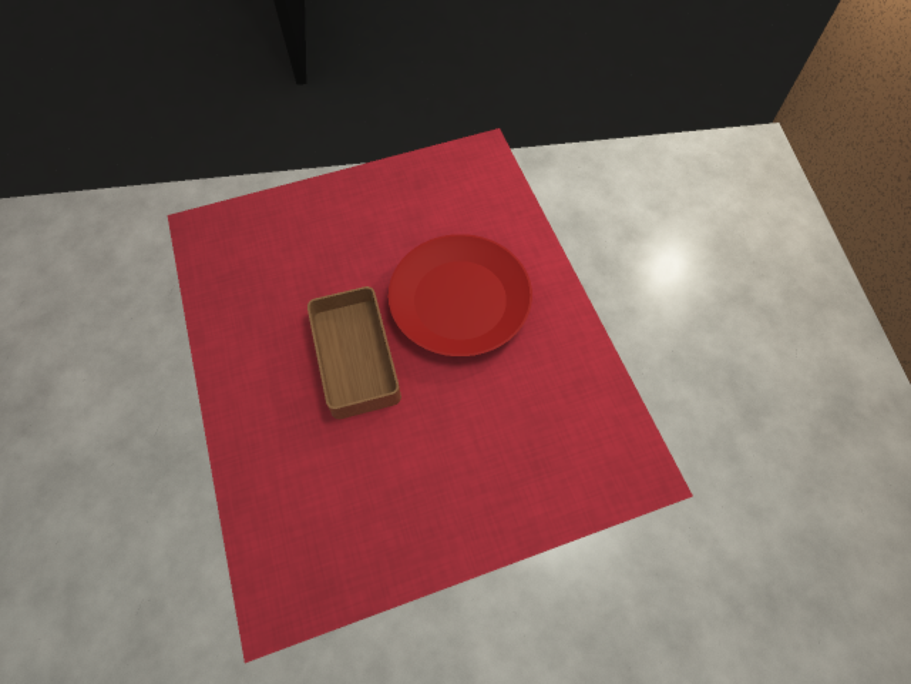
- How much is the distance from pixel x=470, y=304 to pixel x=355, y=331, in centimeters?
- 13.4 cm.
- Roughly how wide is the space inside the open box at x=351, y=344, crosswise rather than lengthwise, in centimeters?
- 7.1 cm.
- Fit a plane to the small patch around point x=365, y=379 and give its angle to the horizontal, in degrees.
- 0 degrees.
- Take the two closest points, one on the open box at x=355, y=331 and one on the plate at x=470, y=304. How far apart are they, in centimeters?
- 1.2 cm.
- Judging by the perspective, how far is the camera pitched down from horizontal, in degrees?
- 62 degrees.
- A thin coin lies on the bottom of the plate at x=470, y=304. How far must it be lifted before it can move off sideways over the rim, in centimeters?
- 1.5 cm.
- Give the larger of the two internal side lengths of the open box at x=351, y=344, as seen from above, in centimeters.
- 13.1 cm.
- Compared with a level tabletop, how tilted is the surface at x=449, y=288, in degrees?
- 0 degrees.
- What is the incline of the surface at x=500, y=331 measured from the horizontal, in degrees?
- 28 degrees.
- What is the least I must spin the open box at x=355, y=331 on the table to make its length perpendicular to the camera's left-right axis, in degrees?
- 15 degrees.
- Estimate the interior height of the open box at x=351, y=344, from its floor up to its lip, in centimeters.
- 2.7 cm.
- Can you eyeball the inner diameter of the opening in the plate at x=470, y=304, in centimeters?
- 15.7 cm.
